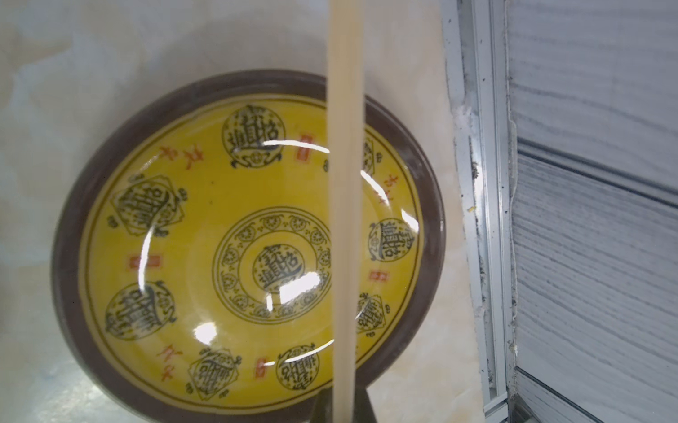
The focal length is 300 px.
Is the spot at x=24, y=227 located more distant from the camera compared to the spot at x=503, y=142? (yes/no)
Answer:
no
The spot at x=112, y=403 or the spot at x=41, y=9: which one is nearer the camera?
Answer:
The spot at x=41, y=9, I think.
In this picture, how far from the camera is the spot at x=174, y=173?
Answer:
11.0 cm from the camera.
